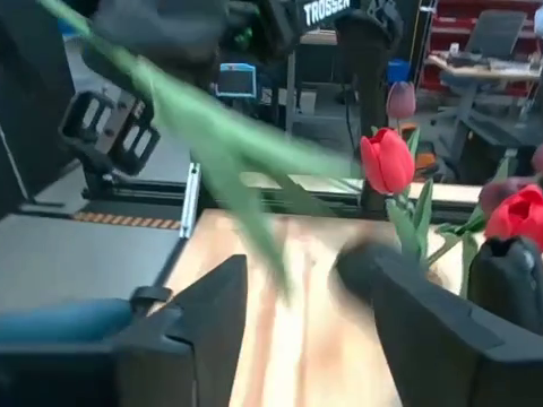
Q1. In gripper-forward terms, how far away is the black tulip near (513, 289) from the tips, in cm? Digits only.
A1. 2.8

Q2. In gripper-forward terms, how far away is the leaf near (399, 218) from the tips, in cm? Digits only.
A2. 16.3

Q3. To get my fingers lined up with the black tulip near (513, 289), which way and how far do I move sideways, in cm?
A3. right 8.4

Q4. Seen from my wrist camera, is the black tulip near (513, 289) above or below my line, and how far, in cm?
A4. down 2.7

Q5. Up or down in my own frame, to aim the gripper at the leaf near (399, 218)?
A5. down

